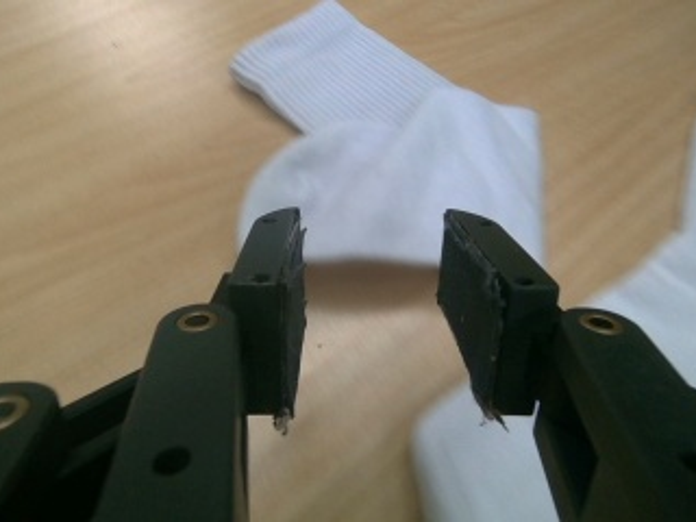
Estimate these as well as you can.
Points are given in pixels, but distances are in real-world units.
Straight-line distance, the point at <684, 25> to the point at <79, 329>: three hundred twenty-nine millimetres.
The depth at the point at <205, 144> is one hundred ninety-eight millimetres.
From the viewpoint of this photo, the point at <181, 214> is one hundred eighty-one millimetres away.
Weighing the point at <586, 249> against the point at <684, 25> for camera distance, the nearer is the point at <586, 249>.
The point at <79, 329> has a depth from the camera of one hundred fifty-eight millimetres.
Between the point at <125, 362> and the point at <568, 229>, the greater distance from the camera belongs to the point at <568, 229>.
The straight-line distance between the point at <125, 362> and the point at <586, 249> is one hundred seventy-five millimetres.
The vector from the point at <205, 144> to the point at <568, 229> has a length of one hundred fifty-three millimetres.
